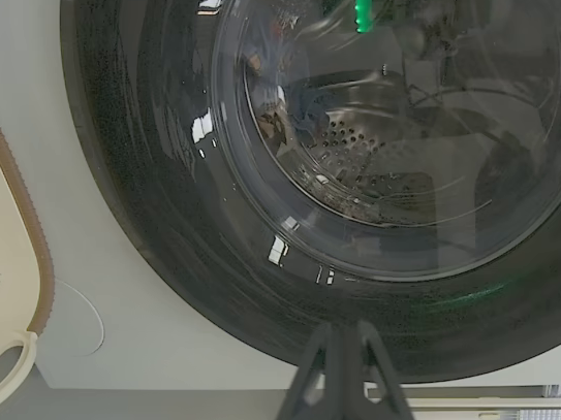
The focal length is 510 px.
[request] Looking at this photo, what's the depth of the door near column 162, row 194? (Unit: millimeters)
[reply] It's 405 millimeters away.
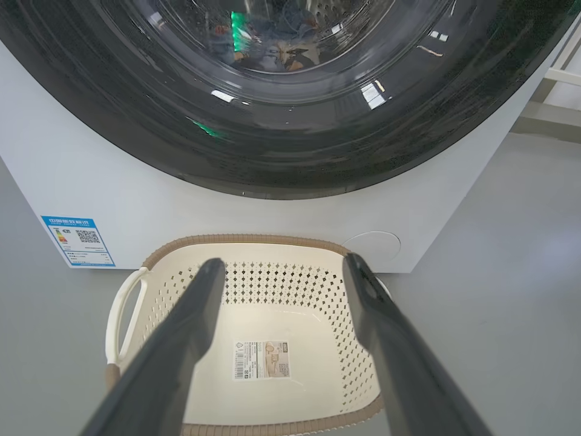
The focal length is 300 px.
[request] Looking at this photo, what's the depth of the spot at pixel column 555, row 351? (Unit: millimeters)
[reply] It's 481 millimeters away.
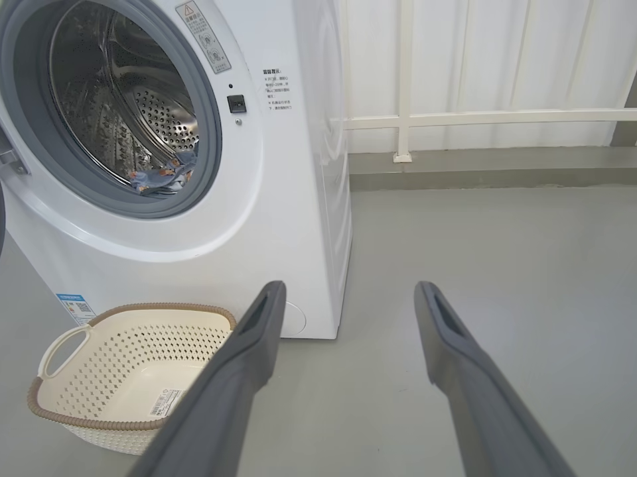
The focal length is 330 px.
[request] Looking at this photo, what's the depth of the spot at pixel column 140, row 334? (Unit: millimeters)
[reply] It's 628 millimeters away.
